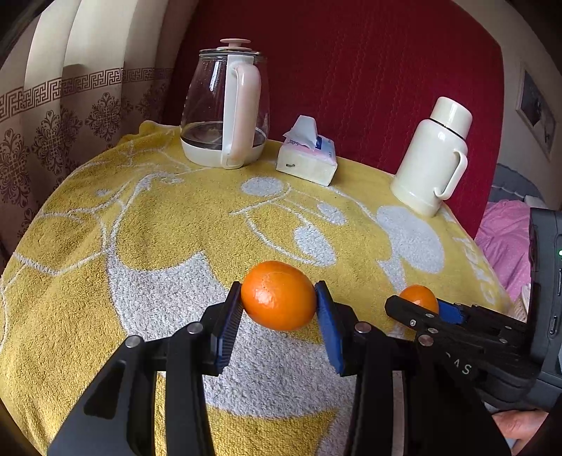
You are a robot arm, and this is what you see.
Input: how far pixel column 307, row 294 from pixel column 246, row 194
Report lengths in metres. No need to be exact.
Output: Roughly 0.19 metres.
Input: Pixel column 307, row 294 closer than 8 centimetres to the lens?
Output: No
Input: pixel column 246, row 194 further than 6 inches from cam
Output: Yes
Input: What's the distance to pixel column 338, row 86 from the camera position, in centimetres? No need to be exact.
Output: About 69 centimetres.
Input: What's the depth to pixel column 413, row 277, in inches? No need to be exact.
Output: About 9 inches.
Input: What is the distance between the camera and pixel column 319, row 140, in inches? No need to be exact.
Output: Looks like 14 inches.
